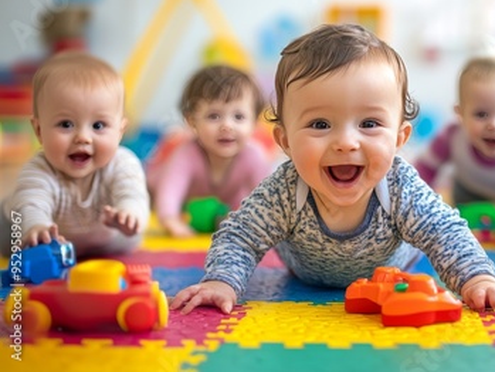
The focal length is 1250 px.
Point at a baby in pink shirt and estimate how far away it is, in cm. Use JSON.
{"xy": [212, 148], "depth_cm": 216.8}
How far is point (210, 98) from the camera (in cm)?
211.2
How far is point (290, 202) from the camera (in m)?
1.539
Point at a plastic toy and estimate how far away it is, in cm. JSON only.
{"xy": [92, 300], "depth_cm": 131.1}
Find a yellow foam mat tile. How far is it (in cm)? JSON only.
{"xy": [345, 327], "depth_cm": 136.7}
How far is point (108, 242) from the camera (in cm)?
183.6
